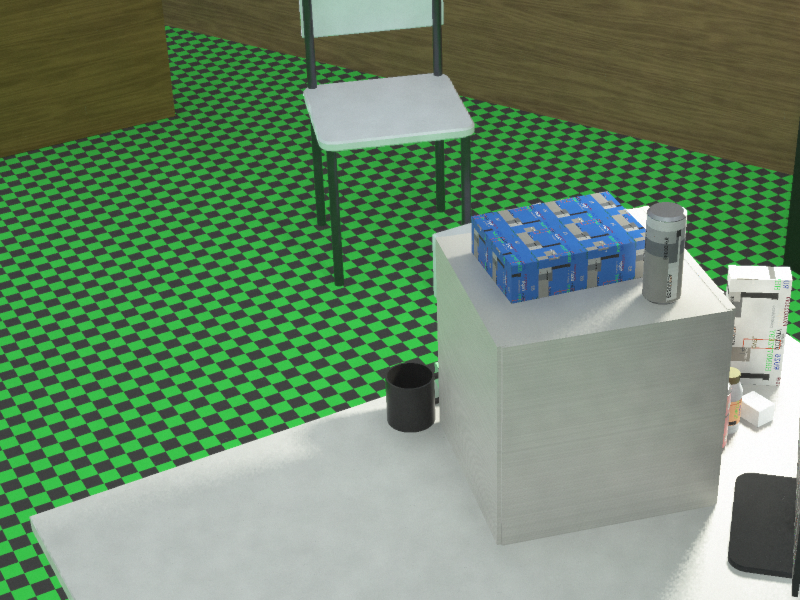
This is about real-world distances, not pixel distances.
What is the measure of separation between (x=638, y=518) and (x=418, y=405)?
0.39 metres

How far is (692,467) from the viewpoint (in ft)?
7.08

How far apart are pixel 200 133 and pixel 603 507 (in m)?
3.42

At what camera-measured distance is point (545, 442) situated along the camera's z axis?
2.07 metres

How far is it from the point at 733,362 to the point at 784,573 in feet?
1.56

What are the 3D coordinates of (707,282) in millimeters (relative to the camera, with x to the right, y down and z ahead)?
(429, -24, 2096)

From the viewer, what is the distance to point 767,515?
2166 millimetres

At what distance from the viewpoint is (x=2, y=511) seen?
11.547 ft

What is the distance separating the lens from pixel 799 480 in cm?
195.7

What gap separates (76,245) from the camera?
15.182ft

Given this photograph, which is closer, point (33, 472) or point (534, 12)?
point (33, 472)

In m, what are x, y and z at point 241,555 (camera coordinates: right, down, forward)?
(-0.226, 0.364, 2.144)

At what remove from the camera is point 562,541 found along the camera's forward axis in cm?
214.7

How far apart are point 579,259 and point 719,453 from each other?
36.2 centimetres

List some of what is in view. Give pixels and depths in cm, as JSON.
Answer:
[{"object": "mug", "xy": [410, 396], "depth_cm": 234.8}, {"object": "can", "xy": [664, 253], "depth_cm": 200.5}]

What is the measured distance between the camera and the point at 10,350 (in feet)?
13.52

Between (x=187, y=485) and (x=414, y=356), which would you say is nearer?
(x=187, y=485)

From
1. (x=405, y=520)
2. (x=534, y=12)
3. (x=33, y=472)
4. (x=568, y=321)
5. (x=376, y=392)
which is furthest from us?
(x=534, y=12)
